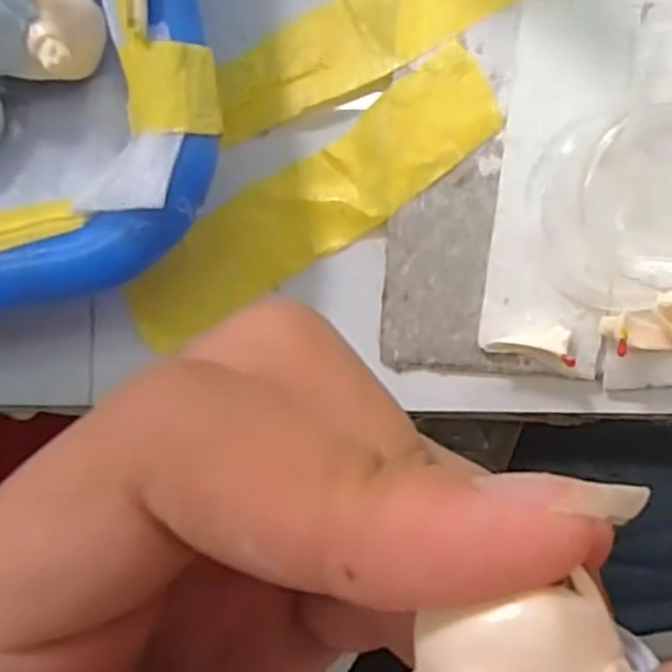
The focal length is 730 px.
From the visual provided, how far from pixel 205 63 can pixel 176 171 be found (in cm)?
2.0

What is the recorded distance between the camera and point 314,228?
0.150 metres

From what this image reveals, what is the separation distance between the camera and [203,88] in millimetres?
124

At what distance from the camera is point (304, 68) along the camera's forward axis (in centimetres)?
14.6

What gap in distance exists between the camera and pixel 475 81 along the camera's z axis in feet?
0.451

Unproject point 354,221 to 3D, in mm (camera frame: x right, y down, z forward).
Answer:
(4, -24, 149)

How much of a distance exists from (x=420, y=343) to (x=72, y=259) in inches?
2.54

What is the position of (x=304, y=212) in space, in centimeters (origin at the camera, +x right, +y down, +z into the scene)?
(-0.6, -2.6, 15.0)

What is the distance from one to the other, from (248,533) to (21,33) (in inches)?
4.14

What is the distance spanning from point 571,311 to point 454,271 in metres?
0.024

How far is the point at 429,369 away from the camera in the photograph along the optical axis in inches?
5.84

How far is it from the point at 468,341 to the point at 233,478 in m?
0.081

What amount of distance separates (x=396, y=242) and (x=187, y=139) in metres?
0.045

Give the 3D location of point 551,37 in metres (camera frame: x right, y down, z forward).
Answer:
(0.042, -0.059, 0.133)

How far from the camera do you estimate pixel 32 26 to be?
0.437 feet

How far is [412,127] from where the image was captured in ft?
0.462

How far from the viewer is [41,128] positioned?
0.503 ft

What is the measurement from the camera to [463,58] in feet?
0.451
